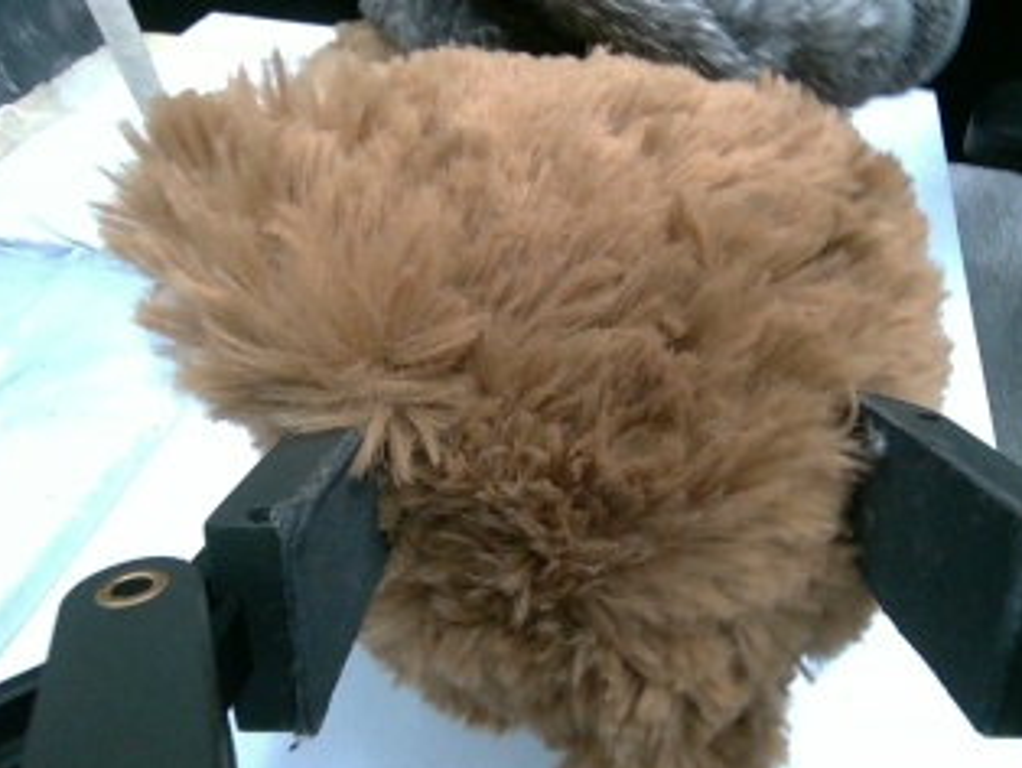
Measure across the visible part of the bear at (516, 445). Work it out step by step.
Actual size ≈ 10.1 cm
Edge pixels: (502, 730), (537, 61)
Apparent size = sqrt((537 - 502)^2 + (730 - 61)^2) = 670 px
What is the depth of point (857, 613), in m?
0.10
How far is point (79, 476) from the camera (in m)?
0.25
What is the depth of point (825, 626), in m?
0.10
